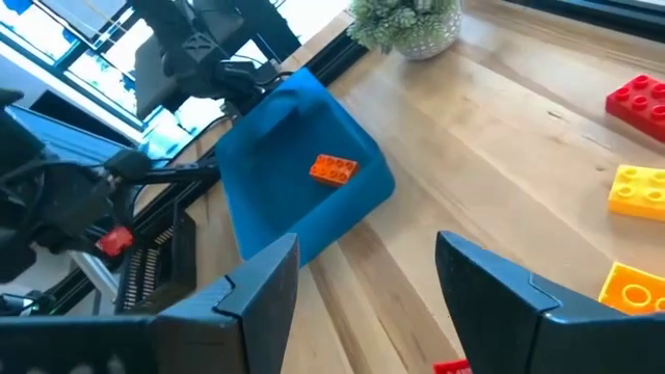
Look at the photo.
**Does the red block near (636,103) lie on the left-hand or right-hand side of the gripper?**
right

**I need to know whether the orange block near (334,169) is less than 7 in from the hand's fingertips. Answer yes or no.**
No.

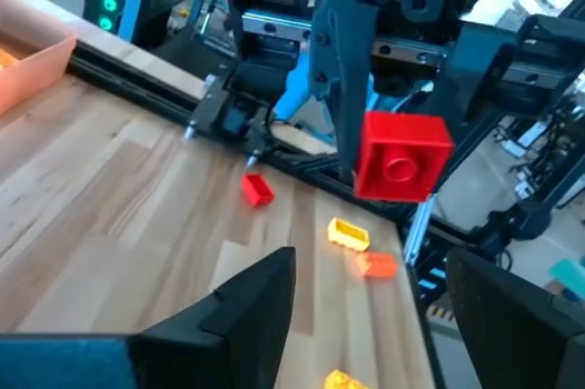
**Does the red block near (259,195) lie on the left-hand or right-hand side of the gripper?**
left

